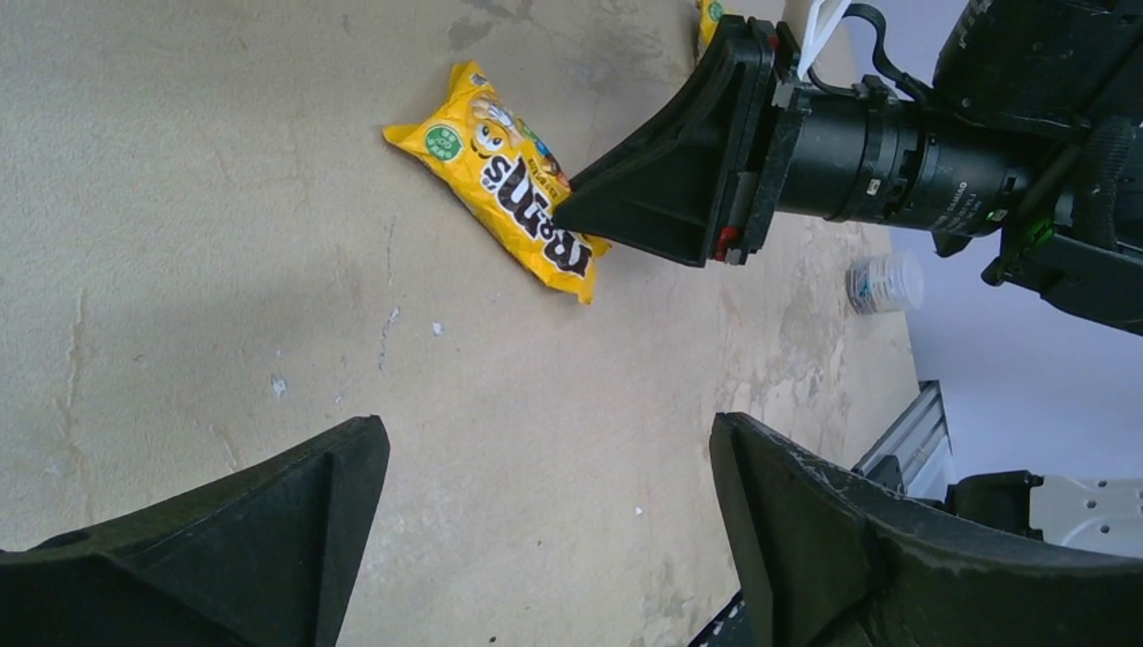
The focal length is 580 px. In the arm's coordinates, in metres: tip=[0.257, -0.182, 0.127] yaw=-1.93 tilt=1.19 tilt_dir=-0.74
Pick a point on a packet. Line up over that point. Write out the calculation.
Packet: pixel (473, 142)
Spot straight below the gripper: (363, 435)
Offset right in the picture ≈ 0.029 m
Offset up in the picture ≈ 0.131 m
Picture right, in the arm's axes = (cos(yaw), sin(yaw)) = (cos(-1.93), sin(-1.93)) = (-0.352, -0.936)
Picture up, in the arm's axes = (-sin(yaw), cos(yaw)) = (0.936, -0.352)
Move = offset right × picture right + offset up × picture up = 0.029 × (-0.352, -0.936) + 0.131 × (0.936, -0.352) = (0.112, -0.073) m
New position = tip + move = (0.257, -0.182) + (0.112, -0.073) = (0.369, -0.255) m
Length of the move = √(0.112² + (-0.073)²) = 0.134 m
Lined up before the move (within 0.02 m)? 0.134 ≥ 0.02, so no
